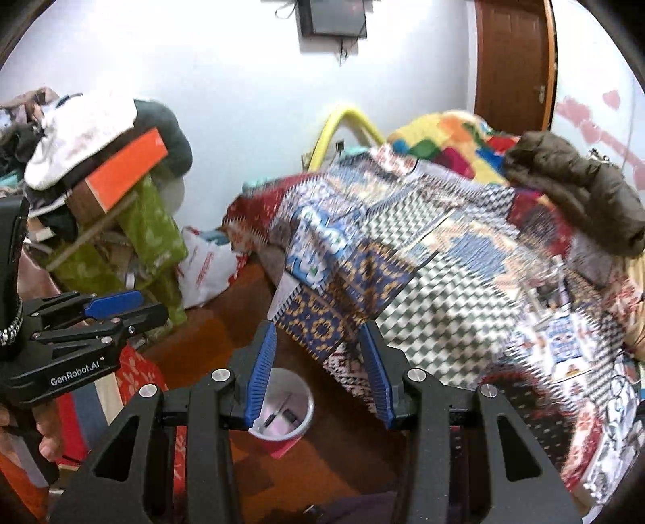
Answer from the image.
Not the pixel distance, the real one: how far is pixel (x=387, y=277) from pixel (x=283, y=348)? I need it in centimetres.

Close to 54.7 cm.

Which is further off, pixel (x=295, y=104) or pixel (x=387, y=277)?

That's pixel (x=295, y=104).

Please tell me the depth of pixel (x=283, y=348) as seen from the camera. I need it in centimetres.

About 81.6 cm from the camera.

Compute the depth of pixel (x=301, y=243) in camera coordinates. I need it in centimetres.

Somewhere near 44.7 cm.

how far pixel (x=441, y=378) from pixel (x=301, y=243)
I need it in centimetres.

Roughly 33.1 cm in a straight line.

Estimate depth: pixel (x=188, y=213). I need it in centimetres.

Looks like 108.2 cm.

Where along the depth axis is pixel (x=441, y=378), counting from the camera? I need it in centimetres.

Roughly 31.4 cm from the viewpoint.

